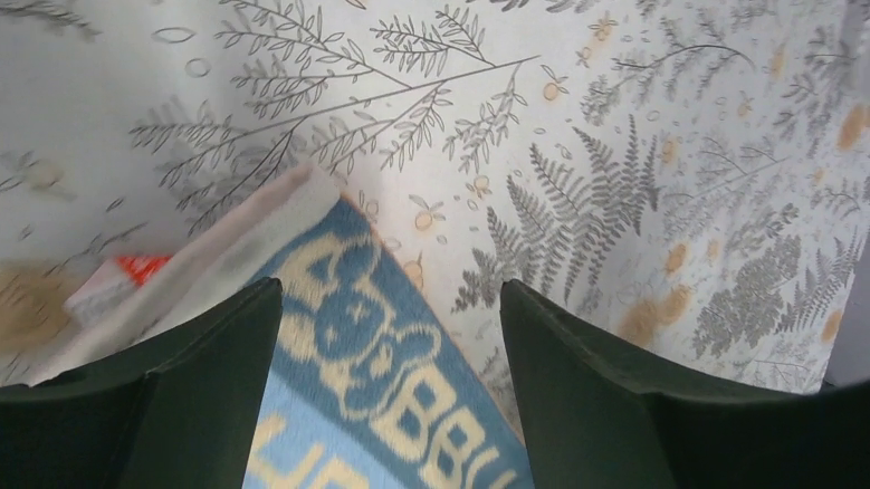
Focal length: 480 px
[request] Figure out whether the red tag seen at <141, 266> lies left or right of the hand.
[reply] In this image, the red tag seen at <141, 266> sits on the gripper's left.
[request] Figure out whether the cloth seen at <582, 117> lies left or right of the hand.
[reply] In this image, the cloth seen at <582, 117> sits on the gripper's right.
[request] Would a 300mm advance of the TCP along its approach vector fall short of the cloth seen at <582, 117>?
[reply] Nope
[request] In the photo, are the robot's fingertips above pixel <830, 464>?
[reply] Yep.
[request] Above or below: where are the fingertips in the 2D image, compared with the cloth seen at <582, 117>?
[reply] In the 2D image, the fingertips are below the cloth seen at <582, 117>.
